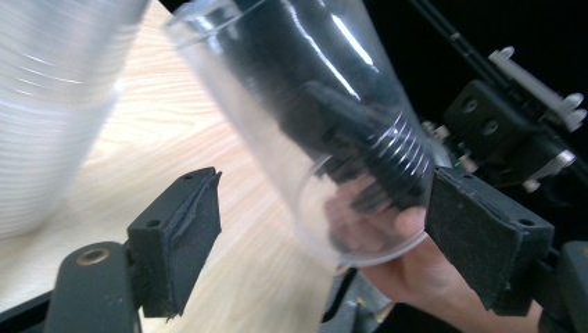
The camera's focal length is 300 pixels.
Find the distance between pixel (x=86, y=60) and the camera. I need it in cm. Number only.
11.6
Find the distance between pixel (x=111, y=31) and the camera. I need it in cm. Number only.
11.6
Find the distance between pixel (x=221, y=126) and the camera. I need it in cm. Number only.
38.9
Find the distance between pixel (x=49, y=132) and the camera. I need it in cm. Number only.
12.4
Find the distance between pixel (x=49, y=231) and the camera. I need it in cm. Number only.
17.5
